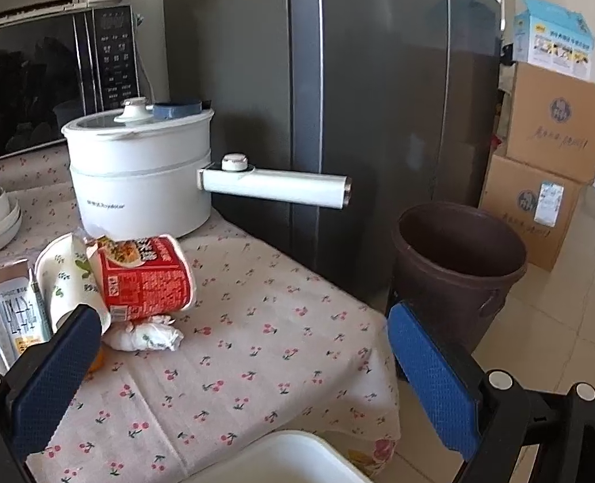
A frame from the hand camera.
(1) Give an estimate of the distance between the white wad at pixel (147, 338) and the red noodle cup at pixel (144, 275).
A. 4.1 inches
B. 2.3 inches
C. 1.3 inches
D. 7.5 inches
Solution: B. 2.3 inches
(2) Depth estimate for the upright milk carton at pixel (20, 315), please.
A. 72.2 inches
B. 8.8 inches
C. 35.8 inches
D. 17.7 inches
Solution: B. 8.8 inches
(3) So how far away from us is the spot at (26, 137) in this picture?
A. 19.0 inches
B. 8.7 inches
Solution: A. 19.0 inches
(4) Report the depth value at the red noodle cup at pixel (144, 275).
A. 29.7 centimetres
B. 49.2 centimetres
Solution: A. 29.7 centimetres
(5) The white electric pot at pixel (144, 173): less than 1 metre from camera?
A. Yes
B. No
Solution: A. Yes
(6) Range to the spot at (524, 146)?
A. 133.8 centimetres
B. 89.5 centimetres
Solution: B. 89.5 centimetres
